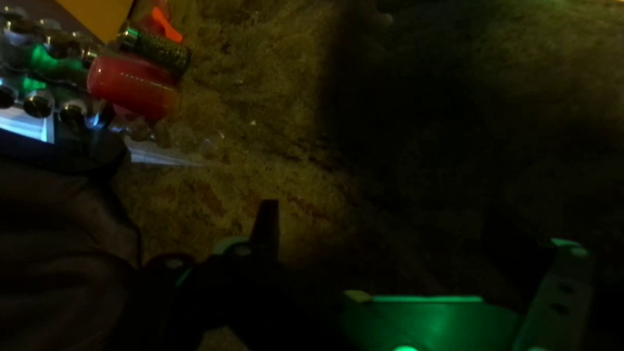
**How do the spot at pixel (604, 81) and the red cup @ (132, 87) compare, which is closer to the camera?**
the spot at pixel (604, 81)

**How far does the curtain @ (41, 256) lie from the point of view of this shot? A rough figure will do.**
approx. 558 mm

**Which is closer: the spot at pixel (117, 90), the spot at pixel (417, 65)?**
the spot at pixel (417, 65)

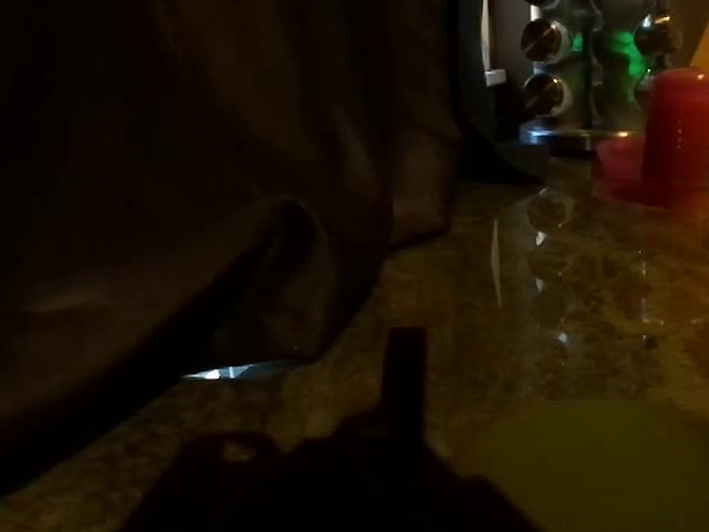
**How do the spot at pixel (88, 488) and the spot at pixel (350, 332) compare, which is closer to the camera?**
the spot at pixel (88, 488)

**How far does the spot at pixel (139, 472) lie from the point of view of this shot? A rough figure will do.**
approx. 326 mm

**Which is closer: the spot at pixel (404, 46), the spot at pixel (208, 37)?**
the spot at pixel (208, 37)

